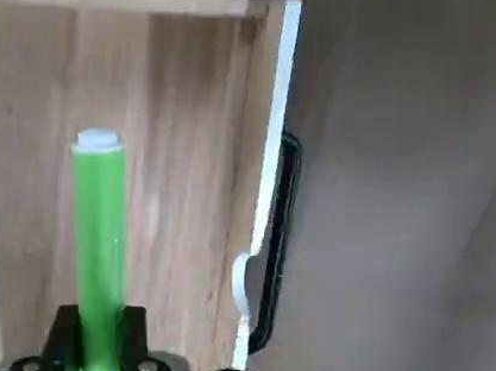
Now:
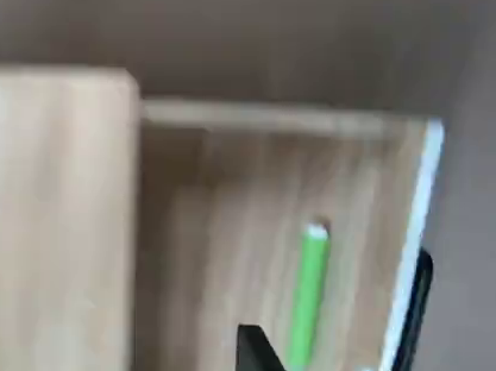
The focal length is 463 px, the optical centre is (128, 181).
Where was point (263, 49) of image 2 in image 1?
out of view
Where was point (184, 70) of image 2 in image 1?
out of view
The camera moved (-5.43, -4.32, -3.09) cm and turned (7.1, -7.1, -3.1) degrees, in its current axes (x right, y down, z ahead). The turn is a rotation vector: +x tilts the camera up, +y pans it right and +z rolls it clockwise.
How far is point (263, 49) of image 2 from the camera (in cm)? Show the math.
Match in image 1: out of view, so can't triangulate
Estimated depth ~ 38.5 cm
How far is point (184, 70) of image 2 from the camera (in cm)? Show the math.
Match in image 1: out of view, so can't triangulate
Estimated depth ~ 39.6 cm
